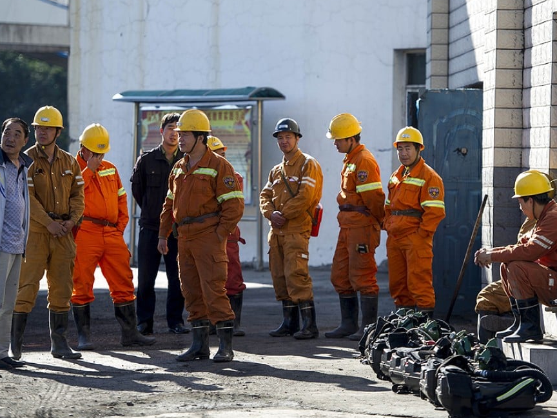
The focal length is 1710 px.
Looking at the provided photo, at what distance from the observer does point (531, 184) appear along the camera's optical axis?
13.2 meters

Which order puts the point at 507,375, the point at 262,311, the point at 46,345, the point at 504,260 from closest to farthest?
the point at 507,375 < the point at 504,260 < the point at 46,345 < the point at 262,311

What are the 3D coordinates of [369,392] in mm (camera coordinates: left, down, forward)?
(-642, 1300, 12100)

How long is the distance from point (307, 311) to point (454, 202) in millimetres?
2984

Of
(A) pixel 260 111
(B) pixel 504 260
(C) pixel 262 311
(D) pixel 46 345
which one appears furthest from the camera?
(A) pixel 260 111

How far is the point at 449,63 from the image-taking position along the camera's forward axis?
21.2 metres

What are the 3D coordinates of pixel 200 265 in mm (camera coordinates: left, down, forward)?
(646, 465, 14075)

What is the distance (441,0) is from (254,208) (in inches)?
305

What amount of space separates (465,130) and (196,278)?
17.9ft

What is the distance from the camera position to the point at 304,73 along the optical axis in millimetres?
27614

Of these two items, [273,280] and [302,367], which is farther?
[273,280]

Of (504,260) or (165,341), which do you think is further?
(165,341)

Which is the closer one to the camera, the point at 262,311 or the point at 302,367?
the point at 302,367

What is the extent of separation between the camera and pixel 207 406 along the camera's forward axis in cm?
1118

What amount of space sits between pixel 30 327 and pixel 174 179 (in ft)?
13.9

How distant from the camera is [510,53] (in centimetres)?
1651

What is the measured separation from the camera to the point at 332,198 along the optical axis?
2756 centimetres

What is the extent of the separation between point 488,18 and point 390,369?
574 centimetres

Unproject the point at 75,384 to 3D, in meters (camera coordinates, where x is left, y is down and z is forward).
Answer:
(1.48, 1.28, 12.45)

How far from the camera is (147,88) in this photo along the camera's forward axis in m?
29.3

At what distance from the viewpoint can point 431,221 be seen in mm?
16191

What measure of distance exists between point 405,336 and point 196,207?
215 cm

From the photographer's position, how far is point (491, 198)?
16.7 metres
